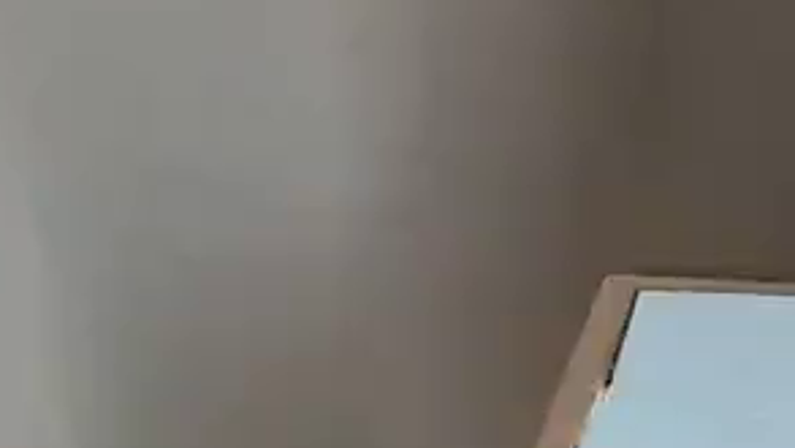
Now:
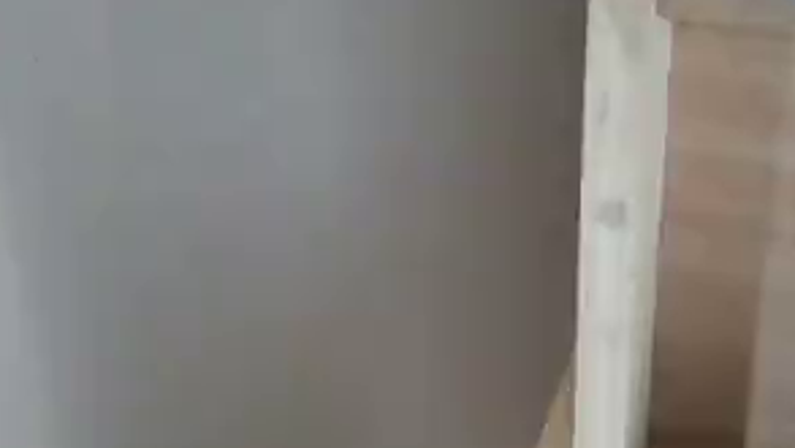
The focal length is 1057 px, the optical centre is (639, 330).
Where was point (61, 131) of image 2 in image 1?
[88, 159]
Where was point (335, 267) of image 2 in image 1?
[345, 286]
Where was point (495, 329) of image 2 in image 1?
[496, 344]
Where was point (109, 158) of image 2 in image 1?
[133, 184]
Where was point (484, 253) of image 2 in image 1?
[486, 271]
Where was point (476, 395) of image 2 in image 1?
[478, 407]
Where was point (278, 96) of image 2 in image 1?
[293, 125]
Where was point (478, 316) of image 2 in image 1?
[481, 331]
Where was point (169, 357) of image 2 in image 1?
[186, 373]
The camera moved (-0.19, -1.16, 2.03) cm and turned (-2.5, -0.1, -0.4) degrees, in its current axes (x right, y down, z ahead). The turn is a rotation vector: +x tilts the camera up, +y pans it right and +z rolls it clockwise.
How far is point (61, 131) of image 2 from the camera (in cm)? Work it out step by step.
Match in image 1: (88, 159)
Lens distortion: small
With the camera's turn undone = (88, 159) rotated by (2.5, 0.1, 0.4) degrees = (87, 108)
Disparity in x = 87 − 61 = 26 px
Pixels from centre = 87 − 639 = -552 px
Depth = (focal length × move right − pixels from centre × move ahead) / disparity = (1057 × (-0.19) − (-552) × 2.03) / 26 = (-200.83 − (-1120.56)) / 26 = 919.73 / 26 = 35.4 cm
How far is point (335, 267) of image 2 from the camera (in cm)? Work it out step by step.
Match in image 1: (345, 286)
Lens distortion: small
With the camera's turn undone = (345, 286) rotated by (2.5, 0.1, 0.4) degrees = (347, 238)
Disparity in y = 238 − 267 = -29 px
Pixels from centre = 238 − 330 = -92 px
Depth = (focal length × move down − pixels from centre × move ahead) / disparity = (1057 × (-1.16) − (-92) × 2.03) / (-29) = (-1226.12 − (-186.76)) / (-29) = -1039.36 / (-29) = 35.8 cm
